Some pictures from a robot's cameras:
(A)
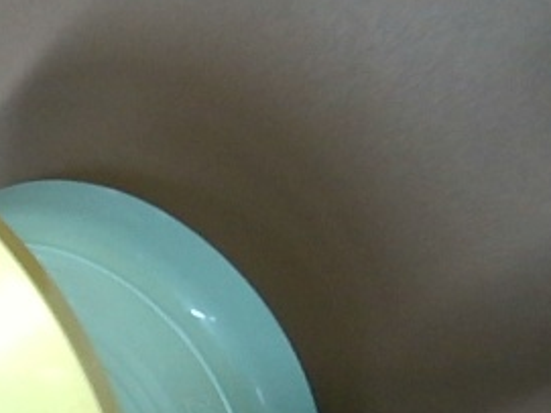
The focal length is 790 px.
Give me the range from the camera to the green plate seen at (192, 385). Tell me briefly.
About 24.4 centimeters.
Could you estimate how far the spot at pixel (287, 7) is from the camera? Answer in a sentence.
The camera is 22.0 centimeters from the spot at pixel (287, 7).
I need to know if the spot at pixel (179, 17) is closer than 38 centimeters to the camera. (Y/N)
Y
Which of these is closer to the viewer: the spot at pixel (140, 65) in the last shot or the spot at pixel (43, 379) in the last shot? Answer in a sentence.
The spot at pixel (43, 379) in the last shot is closer.
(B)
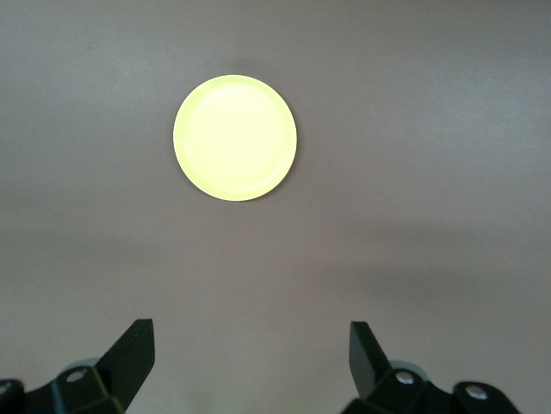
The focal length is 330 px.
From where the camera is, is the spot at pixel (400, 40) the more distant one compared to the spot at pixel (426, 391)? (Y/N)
Y
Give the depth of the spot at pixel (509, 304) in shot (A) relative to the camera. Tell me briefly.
Roughly 21.5 centimeters.
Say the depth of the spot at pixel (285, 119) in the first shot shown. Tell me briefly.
Around 22.7 centimeters.
